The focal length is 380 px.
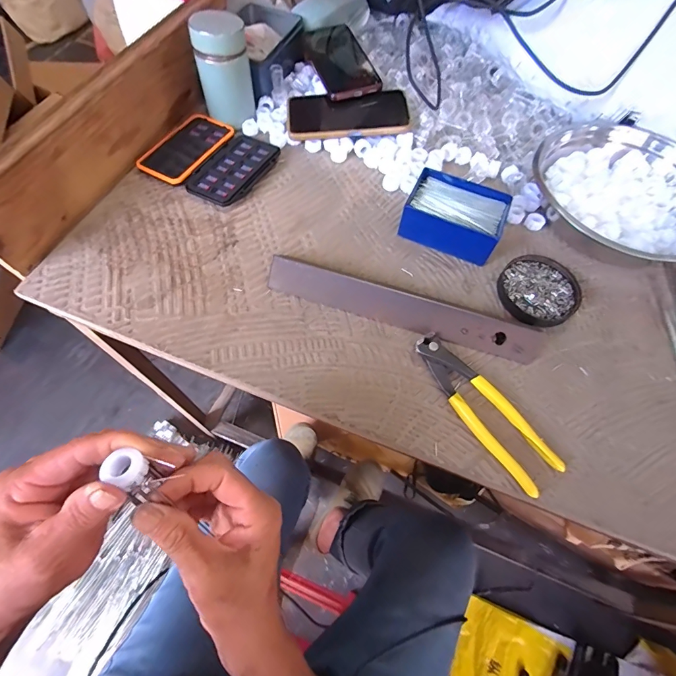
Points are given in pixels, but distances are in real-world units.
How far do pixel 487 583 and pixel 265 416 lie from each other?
731 mm

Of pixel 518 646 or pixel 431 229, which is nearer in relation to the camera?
pixel 431 229

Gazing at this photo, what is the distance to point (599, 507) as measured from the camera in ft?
1.08

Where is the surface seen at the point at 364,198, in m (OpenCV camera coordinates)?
(0.034, -0.179, 0.490)

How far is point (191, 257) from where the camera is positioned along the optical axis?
435mm

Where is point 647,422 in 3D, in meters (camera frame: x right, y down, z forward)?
(0.298, 0.082, 0.367)

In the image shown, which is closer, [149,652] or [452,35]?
[149,652]

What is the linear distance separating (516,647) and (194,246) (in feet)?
3.77

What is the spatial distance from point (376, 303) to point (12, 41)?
5.361 ft

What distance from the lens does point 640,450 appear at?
35.4 cm

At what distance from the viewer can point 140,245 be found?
43.9cm

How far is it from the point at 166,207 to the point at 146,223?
0.03 metres

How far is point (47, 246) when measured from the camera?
43.0 cm

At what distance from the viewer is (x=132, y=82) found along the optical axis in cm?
44.8

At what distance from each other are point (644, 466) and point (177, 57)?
0.71 metres

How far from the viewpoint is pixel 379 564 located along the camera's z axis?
1.792 feet

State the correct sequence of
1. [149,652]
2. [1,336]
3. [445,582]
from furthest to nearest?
[1,336] → [445,582] → [149,652]

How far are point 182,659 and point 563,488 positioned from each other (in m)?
0.42

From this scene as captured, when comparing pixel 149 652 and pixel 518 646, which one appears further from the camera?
pixel 518 646

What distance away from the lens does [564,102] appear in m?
0.53

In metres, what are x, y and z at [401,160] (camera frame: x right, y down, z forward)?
(0.085, -0.237, 0.508)

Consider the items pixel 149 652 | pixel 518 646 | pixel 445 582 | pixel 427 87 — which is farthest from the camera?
pixel 518 646

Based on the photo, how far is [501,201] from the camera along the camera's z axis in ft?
1.46
